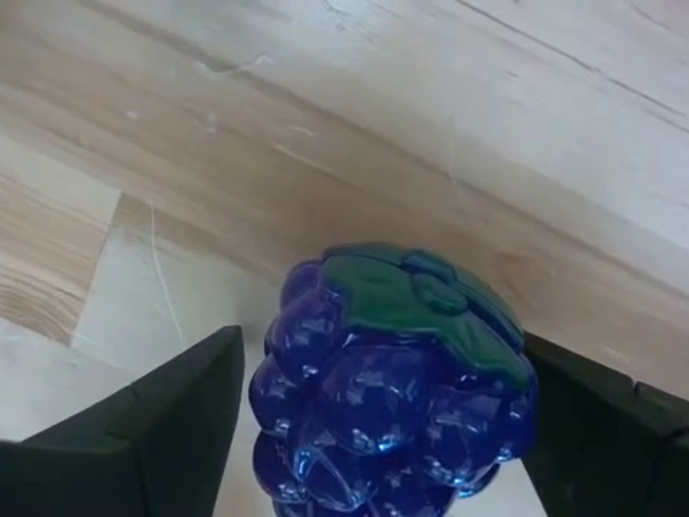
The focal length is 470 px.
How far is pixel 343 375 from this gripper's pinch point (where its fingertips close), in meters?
0.042

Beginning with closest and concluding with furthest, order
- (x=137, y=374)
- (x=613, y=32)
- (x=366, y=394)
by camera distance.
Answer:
(x=366, y=394)
(x=613, y=32)
(x=137, y=374)

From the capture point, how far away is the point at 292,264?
10.7 centimetres

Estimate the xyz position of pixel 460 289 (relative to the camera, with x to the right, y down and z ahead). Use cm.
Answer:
(2.0, 0.5, 8.0)

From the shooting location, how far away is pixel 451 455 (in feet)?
0.223

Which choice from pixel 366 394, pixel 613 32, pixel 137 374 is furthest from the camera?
pixel 137 374

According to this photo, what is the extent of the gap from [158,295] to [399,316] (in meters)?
0.066

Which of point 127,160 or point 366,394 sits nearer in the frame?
point 366,394

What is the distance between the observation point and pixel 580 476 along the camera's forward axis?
75mm

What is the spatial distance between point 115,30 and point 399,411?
0.092m

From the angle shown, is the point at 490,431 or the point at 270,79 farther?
the point at 270,79

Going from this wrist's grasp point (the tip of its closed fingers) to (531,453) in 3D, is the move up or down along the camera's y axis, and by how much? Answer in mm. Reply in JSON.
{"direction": "down", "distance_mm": 17}

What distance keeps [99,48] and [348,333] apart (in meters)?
0.079

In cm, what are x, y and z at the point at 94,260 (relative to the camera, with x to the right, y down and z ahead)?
(-5.9, 0.1, 10.7)

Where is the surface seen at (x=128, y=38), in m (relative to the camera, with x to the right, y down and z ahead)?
(-0.045, -0.045, 0.094)

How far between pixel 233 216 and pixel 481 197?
0.055 meters

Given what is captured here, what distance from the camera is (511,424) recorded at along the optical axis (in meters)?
0.072

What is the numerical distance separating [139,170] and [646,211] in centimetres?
11.1

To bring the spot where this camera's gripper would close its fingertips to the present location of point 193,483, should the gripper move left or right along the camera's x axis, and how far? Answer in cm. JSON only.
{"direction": "left", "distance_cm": 3.0}

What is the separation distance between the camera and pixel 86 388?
0.117 m

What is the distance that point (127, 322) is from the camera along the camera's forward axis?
112mm

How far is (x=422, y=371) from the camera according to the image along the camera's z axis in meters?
0.068

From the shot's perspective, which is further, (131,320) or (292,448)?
(131,320)

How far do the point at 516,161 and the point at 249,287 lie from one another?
0.065 meters

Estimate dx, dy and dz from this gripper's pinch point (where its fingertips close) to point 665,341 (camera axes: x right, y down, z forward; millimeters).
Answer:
(69, 0, 2)

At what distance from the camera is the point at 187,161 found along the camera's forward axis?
0.101m

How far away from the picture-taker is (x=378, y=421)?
0.066 meters
